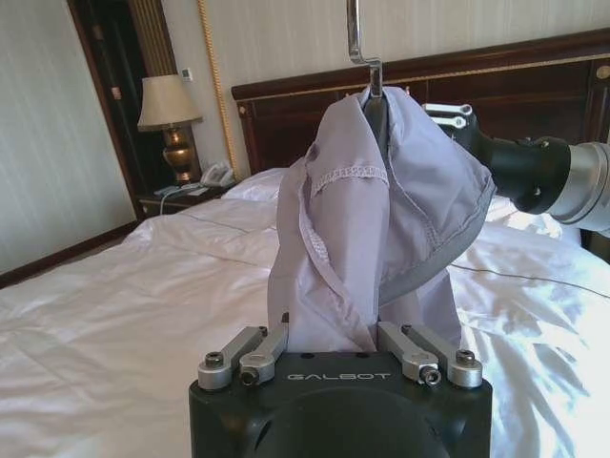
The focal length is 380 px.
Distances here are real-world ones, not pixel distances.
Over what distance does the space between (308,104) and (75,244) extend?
261.4 centimetres

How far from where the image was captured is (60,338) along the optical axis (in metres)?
1.037

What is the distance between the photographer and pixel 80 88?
329.9 cm

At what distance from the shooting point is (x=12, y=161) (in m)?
2.964

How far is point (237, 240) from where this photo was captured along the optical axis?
140.8 cm

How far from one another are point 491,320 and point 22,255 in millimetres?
3562

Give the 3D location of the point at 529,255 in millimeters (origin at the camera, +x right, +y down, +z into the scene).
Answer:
(605, 57, 1013)

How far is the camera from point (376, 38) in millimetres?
1855

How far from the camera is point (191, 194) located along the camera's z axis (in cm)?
244.7

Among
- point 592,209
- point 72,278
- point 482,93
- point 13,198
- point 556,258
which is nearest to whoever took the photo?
point 592,209

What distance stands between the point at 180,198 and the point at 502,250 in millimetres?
1926

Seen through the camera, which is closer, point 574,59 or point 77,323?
point 77,323

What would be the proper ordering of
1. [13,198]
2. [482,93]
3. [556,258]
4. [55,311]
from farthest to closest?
[13,198] → [482,93] → [55,311] → [556,258]

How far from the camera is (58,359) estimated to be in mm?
943

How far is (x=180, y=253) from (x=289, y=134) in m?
1.132

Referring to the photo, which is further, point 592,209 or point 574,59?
point 574,59

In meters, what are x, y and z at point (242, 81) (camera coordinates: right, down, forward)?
(-0.414, -0.985, 2.419)

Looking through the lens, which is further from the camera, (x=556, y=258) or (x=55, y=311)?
(x=55, y=311)

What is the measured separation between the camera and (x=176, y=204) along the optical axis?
234.6 cm

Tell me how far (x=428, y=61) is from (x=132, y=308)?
1599 millimetres

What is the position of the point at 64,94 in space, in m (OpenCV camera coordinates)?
(-2.086, -1.197, 3.202)

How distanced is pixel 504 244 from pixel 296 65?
1.594 meters

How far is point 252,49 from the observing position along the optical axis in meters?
2.281
